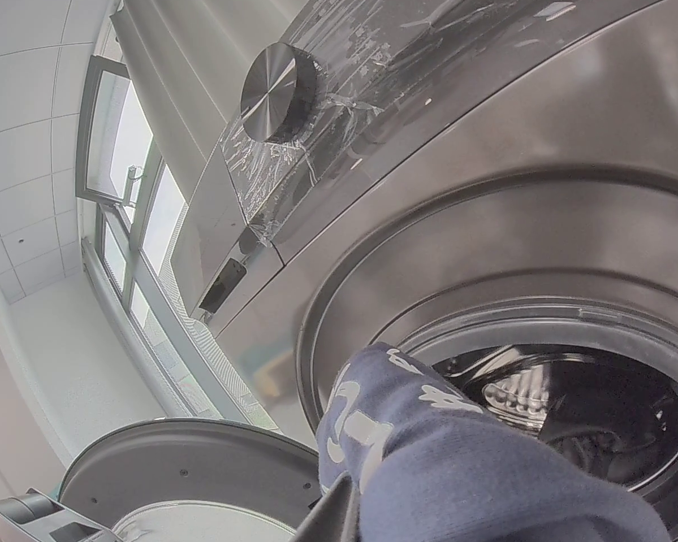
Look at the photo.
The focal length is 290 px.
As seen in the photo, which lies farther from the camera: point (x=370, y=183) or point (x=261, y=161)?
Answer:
Point (x=261, y=161).
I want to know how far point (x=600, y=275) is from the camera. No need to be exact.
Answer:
11 centimeters.
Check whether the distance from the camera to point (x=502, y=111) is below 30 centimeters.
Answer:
Yes.
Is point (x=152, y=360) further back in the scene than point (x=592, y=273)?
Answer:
Yes.
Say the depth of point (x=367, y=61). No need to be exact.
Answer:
13 centimeters.
